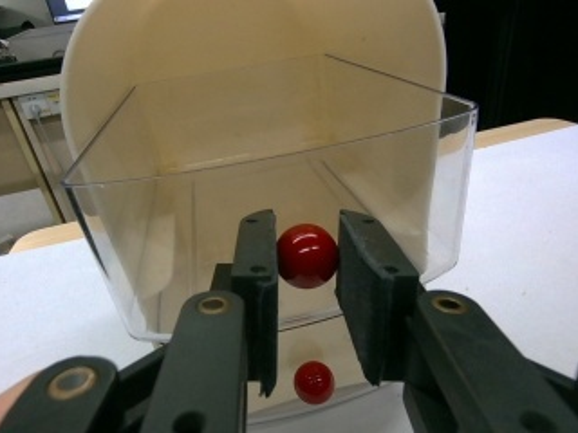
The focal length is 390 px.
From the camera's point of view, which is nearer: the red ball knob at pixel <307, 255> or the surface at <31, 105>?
The nearer one is the red ball knob at pixel <307, 255>.

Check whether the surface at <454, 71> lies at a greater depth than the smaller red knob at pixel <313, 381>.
yes

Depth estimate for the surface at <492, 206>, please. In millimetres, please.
I'd estimate 378 mm.

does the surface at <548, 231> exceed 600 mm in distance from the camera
no

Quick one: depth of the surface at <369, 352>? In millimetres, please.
Around 81 mm.

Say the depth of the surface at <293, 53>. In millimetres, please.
Depth: 252 mm.

